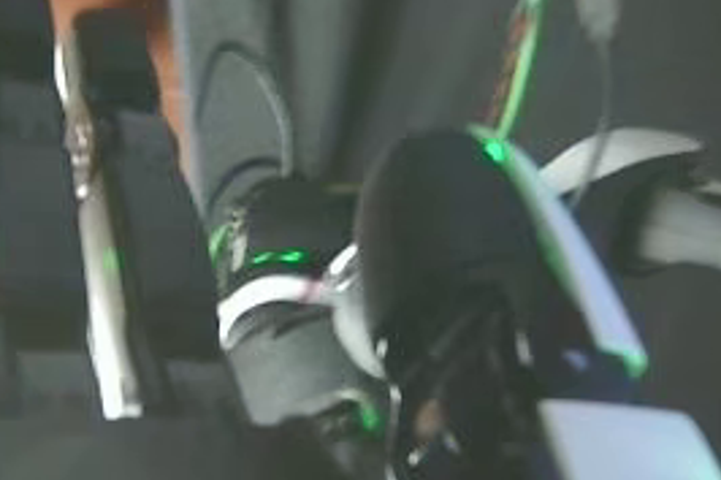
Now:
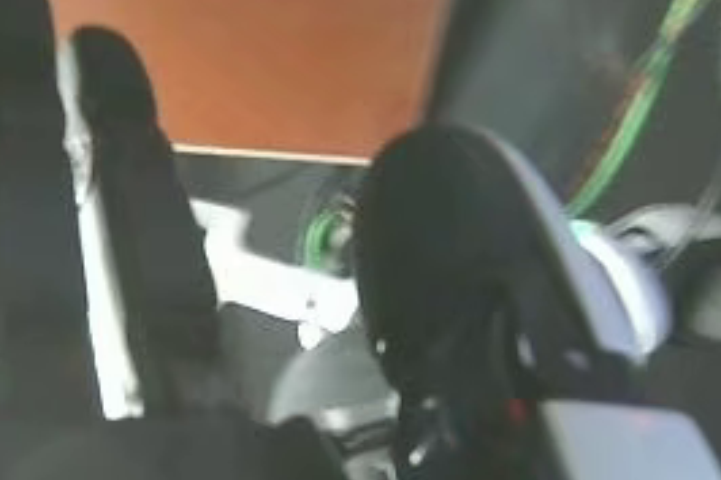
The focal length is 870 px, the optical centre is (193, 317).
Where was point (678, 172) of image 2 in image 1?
[639, 78]
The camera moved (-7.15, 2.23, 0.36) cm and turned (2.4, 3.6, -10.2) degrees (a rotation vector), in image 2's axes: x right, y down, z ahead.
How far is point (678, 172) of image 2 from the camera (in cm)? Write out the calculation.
Match in image 1: (639, 78)
Lens distortion: too large to triangulate
Depth by eye ~ 79.5 cm
